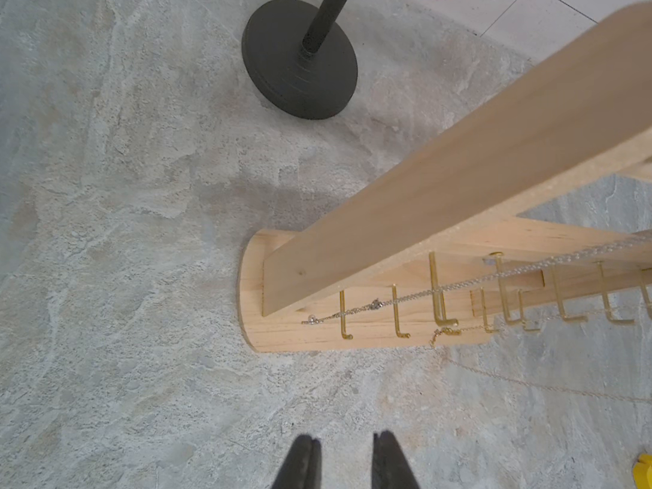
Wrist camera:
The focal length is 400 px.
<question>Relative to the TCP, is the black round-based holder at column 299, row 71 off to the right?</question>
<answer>no</answer>
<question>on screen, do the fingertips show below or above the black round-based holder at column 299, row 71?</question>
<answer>below</answer>
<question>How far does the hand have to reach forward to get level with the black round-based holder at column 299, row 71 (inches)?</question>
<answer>12.3</answer>
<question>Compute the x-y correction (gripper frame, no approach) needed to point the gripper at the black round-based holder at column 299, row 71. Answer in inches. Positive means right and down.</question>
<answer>(-1.7, -1.4)</answer>
